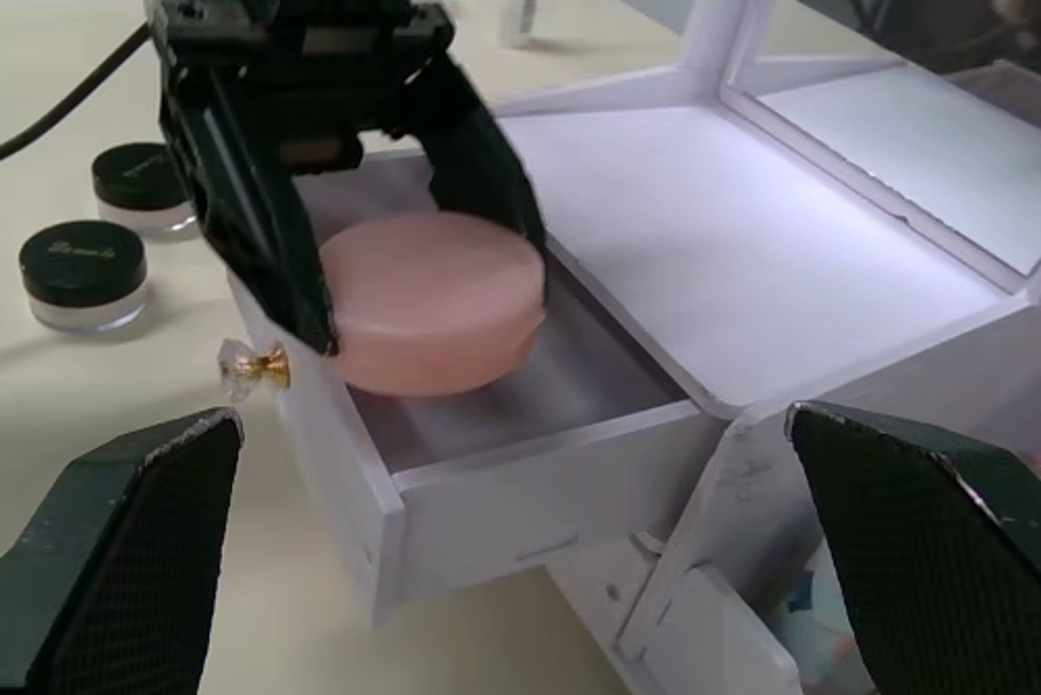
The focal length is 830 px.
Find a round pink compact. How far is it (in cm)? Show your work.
Pixel: (428, 299)
Edges: (335, 315), (543, 289)
Size in the image = sqrt((543 - 335)**2 + (315 - 289)**2) = 210 px
Real size ~ 4.6 cm
Distance = focal length * real size / size in the image = 830 * 4.6 / 210 = 18.2 cm
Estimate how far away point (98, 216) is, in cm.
43.0
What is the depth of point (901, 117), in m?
0.346
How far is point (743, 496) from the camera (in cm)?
21.6
